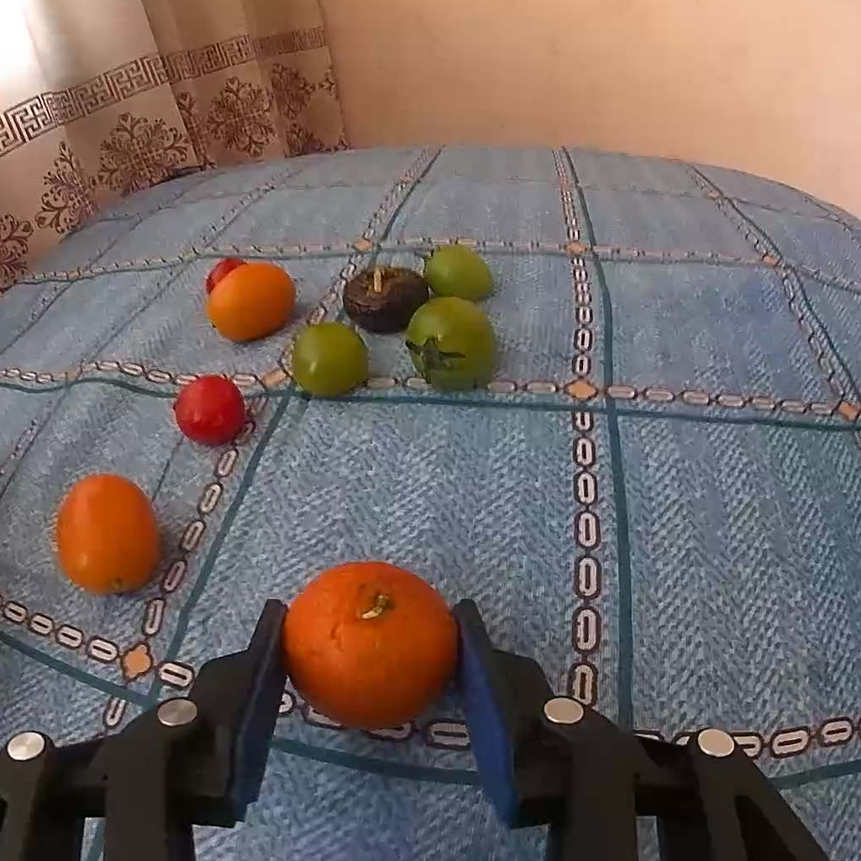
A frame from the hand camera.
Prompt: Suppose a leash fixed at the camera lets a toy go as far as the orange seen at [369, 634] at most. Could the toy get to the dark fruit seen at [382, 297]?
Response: no

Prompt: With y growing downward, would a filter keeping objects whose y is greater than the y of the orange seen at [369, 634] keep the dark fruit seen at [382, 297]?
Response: no

